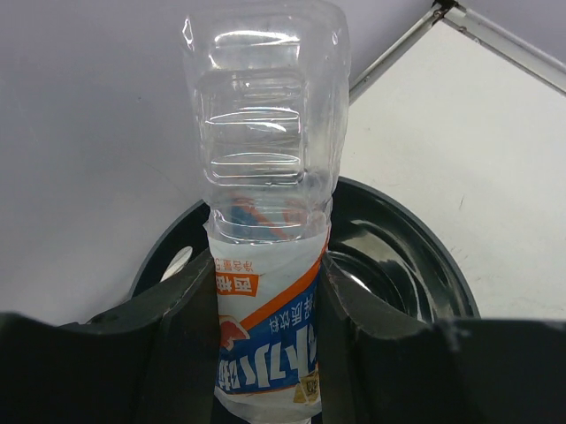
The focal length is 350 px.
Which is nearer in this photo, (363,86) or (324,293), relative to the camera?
(324,293)

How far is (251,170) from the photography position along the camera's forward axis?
125 mm

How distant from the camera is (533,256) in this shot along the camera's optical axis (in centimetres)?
38.6

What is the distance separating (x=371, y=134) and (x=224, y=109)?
1.223 feet

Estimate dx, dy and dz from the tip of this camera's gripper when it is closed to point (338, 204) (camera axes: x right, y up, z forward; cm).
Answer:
(4.1, 2.4, 7.3)

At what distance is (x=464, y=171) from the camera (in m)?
0.426

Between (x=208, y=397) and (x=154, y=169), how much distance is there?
0.960 feet

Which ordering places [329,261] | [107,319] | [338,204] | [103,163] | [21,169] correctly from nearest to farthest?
[107,319] → [329,261] → [338,204] → [21,169] → [103,163]

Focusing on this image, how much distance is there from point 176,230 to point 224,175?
0.099 metres

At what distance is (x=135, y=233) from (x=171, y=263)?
0.211 metres

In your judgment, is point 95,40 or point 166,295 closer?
point 166,295

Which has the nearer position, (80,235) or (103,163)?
(103,163)

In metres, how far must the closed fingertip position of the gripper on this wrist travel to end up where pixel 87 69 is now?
0.195

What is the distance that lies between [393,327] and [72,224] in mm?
344

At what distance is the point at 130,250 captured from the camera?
422 millimetres

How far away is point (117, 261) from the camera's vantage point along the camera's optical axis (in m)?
0.421

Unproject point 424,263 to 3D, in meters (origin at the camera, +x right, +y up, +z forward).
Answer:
(0.082, -0.027, 0.197)

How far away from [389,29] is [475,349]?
1.756 feet

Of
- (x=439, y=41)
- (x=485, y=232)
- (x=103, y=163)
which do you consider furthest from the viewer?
(x=439, y=41)

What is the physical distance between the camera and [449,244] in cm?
40.7

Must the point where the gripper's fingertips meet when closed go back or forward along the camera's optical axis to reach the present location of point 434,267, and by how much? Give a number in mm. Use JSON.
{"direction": "forward", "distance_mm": 40}

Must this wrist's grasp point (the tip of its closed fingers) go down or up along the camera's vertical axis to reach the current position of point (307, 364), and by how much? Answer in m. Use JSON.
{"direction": "down", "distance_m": 0.039}

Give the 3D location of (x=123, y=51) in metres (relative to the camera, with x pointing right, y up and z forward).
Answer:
(-0.112, 0.117, 0.245)

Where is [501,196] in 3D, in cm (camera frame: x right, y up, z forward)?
(26.3, 2.3, 41.0)

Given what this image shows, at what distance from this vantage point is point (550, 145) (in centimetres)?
41.5

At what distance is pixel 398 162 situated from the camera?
1.460ft

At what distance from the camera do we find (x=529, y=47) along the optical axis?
0.448 meters
